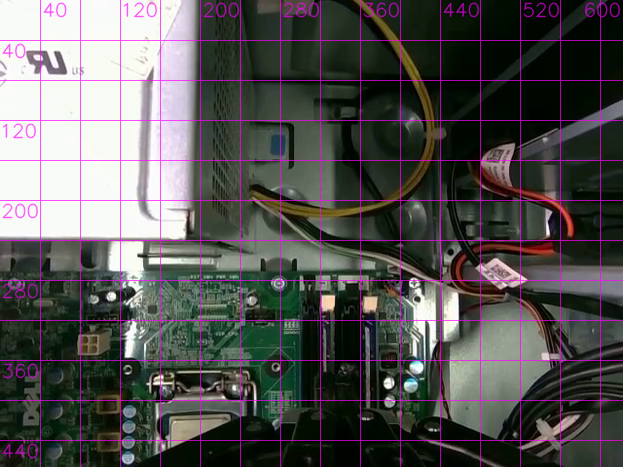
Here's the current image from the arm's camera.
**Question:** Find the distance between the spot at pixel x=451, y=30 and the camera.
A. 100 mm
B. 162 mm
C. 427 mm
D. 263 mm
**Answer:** B. 162 mm

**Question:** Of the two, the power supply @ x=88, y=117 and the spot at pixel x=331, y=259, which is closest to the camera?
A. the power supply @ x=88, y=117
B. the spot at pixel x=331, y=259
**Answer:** A. the power supply @ x=88, y=117

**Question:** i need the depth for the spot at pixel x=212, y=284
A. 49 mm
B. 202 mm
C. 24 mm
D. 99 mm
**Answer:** B. 202 mm

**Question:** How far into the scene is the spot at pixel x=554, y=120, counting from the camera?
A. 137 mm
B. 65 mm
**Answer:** A. 137 mm

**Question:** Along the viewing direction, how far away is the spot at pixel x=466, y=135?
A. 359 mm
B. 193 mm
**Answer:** B. 193 mm

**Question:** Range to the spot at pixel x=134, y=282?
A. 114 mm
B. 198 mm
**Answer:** B. 198 mm

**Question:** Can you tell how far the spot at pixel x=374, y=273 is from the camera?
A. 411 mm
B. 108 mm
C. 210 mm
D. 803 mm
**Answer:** C. 210 mm

